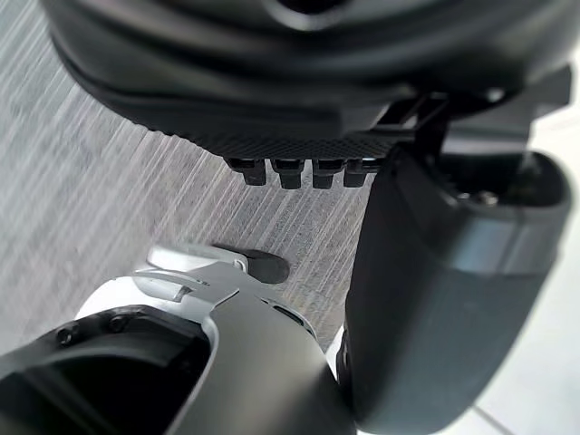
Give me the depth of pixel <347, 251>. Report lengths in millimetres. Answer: It's 624 mm away.
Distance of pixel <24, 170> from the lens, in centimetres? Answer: It's 51.2 cm away.
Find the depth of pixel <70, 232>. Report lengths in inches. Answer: The depth is 21.1 in.
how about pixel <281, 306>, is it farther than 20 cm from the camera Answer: No
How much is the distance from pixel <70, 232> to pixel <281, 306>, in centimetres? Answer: Somewhere around 60.8 cm.
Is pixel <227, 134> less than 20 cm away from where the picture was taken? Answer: Yes
